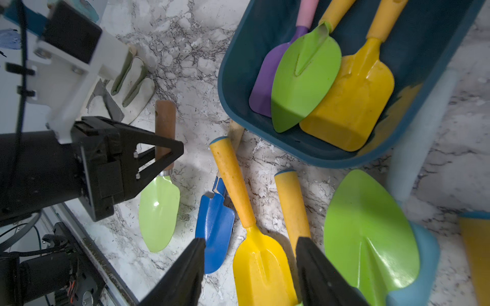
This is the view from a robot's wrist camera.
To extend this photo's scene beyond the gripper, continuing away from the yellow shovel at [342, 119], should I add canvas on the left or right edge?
left
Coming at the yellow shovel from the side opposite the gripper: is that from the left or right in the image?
right
